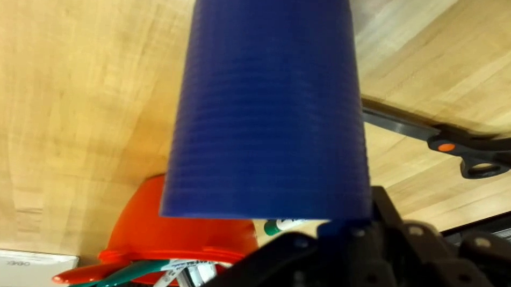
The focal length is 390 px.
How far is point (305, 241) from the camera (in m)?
0.118
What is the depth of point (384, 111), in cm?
26.0
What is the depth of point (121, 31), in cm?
20.0
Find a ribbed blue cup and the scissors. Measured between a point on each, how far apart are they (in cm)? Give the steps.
Ribbed blue cup: pixel (267, 162), depth ~ 11.5 cm
Scissors: pixel (491, 155), depth ~ 29.3 cm
Gap in the image plane ~ 15.6 cm
Depth gap = 29.3 - 11.5 = 17.8 cm
Straight-line distance = sqrt(gap in the image plane**2 + depth gap**2) = sqrt(15.6**2 + 17.8**2) = 23.7 cm
